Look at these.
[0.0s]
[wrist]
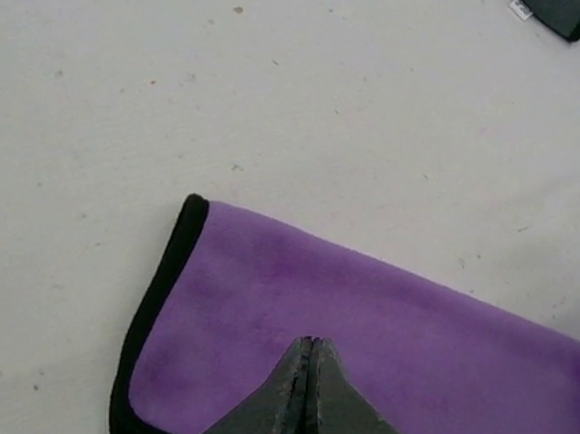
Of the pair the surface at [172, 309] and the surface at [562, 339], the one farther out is the surface at [562, 339].
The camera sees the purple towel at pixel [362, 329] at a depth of 303 mm.
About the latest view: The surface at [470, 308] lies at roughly 326 mm from the camera.
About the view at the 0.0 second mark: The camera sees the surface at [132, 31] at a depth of 352 mm.
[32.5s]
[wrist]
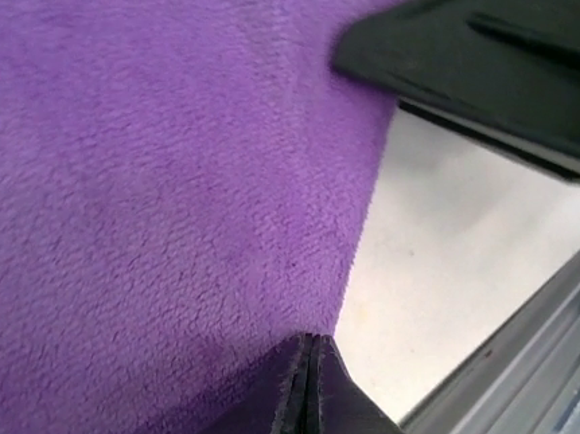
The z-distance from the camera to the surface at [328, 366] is 114 mm.
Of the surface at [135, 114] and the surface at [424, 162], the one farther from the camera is the surface at [424, 162].
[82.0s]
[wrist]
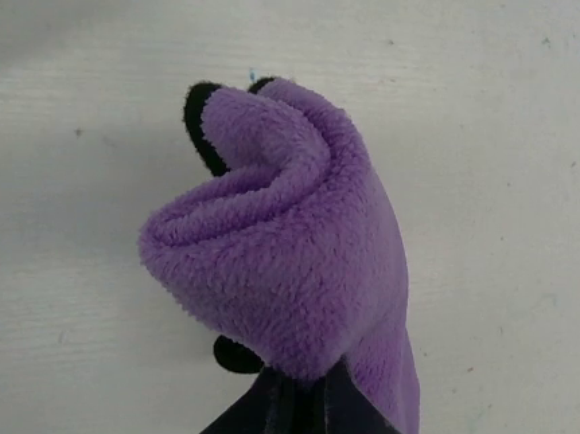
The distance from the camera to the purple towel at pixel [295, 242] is 93 mm.
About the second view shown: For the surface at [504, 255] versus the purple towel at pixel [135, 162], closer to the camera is the purple towel at pixel [135, 162].
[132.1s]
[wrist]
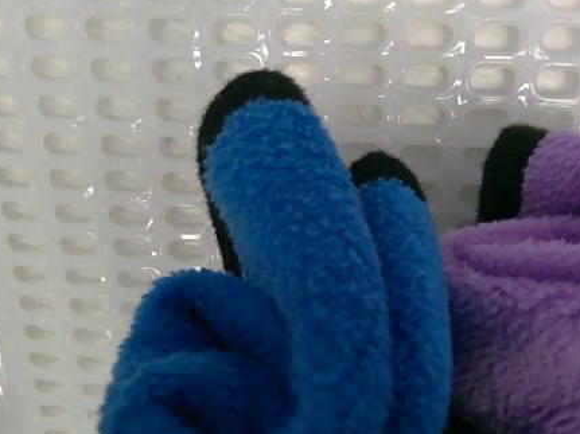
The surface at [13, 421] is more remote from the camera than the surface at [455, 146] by 44 mm.
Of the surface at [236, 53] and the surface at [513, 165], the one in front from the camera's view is the surface at [513, 165].
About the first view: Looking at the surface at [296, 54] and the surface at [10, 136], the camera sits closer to the surface at [10, 136].
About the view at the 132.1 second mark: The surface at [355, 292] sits 61 mm from the camera.
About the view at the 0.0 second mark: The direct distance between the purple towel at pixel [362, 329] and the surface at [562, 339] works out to 144 mm.
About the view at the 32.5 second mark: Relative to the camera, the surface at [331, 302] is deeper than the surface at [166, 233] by 27 mm.
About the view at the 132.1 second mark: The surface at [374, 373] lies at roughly 57 mm from the camera.
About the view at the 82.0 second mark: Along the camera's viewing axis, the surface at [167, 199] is 245 mm out.
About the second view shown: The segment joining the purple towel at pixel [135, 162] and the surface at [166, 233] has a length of 17 mm.
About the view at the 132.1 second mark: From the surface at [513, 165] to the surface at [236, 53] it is 73 mm.
